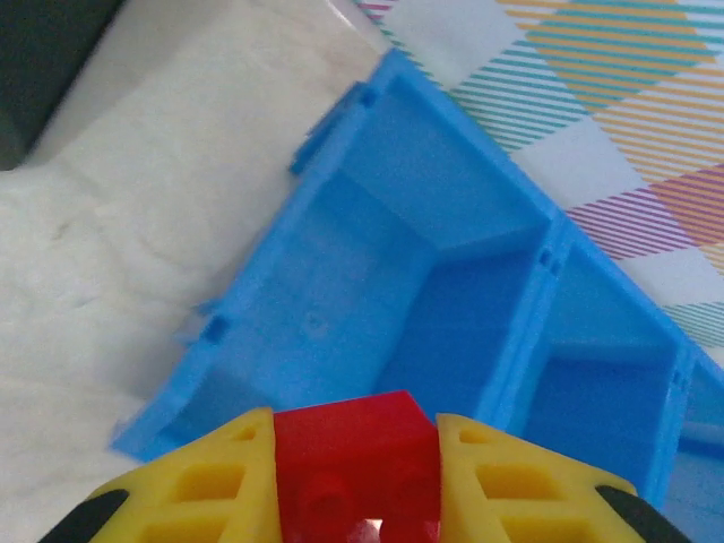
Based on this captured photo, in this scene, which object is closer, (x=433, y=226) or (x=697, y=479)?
(x=433, y=226)

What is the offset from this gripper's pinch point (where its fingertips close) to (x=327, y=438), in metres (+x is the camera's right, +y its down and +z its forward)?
(-0.006, -0.005, -0.012)

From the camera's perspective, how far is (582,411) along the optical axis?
35.7cm

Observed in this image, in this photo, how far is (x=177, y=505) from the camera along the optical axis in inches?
2.33

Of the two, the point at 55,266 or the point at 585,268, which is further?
the point at 585,268

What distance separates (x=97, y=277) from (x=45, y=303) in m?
0.029

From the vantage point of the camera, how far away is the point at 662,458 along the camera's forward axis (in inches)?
11.78

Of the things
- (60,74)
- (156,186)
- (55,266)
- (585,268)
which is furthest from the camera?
(585,268)

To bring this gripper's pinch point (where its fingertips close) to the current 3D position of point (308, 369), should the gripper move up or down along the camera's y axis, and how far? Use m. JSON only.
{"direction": "down", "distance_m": 0.031}

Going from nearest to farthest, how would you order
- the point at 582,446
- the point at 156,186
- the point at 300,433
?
the point at 300,433
the point at 156,186
the point at 582,446

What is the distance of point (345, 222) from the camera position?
0.332m

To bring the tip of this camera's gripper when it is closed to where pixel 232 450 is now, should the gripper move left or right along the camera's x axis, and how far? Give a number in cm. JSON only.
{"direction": "left", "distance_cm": 2.1}

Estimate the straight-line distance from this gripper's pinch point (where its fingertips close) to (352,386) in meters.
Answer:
0.231

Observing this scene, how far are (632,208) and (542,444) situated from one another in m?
0.236

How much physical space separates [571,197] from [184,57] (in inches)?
14.57

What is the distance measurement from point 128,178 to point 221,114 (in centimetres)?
7.5

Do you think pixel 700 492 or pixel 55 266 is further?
pixel 700 492

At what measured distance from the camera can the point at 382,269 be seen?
0.342 metres

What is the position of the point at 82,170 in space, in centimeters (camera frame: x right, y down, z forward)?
(-16.1, -6.1, 26.0)

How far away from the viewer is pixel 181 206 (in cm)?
28.3

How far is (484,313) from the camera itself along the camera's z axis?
27.7cm

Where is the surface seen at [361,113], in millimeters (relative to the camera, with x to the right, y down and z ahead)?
(3, -79, 221)

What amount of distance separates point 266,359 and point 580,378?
0.266m

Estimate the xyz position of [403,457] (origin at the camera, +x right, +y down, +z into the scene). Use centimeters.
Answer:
(0.8, 3.2, 7.8)

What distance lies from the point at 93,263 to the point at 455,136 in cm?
22.2

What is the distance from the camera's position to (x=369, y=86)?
0.225m

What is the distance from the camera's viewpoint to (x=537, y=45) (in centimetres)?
33.8
